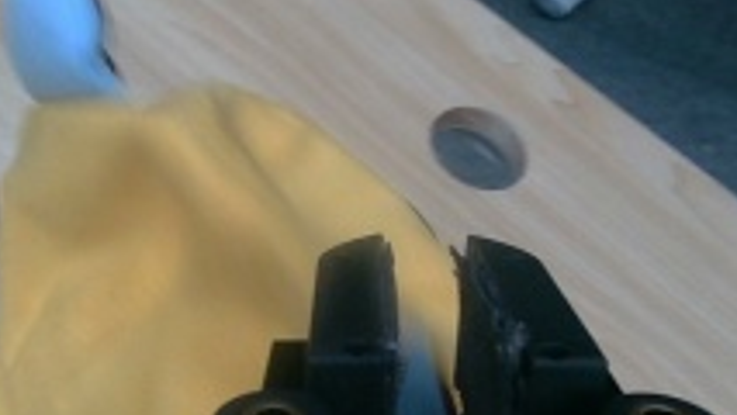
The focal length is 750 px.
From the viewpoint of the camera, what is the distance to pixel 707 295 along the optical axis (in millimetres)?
360

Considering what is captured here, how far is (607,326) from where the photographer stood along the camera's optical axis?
0.335 metres

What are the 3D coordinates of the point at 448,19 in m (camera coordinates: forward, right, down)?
(0.416, 0.042, -0.101)

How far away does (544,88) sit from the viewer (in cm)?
40.7

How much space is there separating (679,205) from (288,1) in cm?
22.4

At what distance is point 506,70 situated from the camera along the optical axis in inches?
16.01

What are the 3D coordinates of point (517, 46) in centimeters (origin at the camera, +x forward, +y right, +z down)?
(41.9, 8.0, -8.6)

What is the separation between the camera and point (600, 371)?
0.244 ft

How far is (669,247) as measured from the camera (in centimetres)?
37.1

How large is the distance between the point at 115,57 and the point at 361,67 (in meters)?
0.117

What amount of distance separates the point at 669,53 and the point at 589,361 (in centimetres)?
151.1

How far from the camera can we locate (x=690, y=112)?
1379 millimetres

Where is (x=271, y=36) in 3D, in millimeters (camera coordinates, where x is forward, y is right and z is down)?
(375, -48, -83)

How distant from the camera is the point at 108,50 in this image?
1.131 ft

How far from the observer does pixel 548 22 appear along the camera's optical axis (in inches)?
55.28
